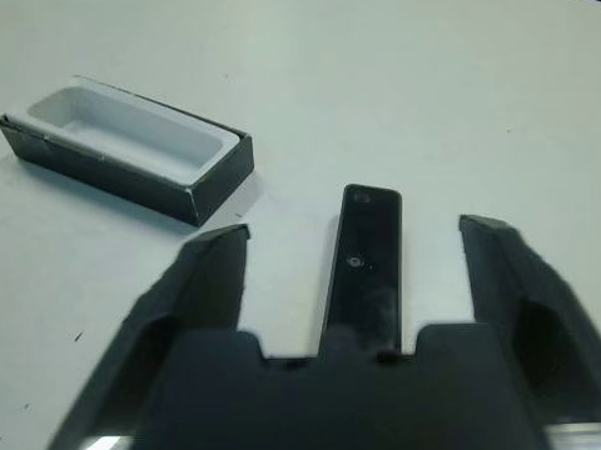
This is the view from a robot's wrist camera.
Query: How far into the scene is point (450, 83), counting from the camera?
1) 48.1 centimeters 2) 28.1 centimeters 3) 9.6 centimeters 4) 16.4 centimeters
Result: 2
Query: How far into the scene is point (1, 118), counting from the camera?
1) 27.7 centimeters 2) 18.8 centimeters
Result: 2
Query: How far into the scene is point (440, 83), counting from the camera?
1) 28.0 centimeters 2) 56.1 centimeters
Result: 1
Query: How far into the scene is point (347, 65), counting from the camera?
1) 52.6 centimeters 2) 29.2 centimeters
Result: 2
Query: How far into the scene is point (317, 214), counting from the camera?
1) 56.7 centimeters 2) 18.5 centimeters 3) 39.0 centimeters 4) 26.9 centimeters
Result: 2
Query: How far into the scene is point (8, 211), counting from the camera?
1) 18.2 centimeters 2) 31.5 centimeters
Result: 1
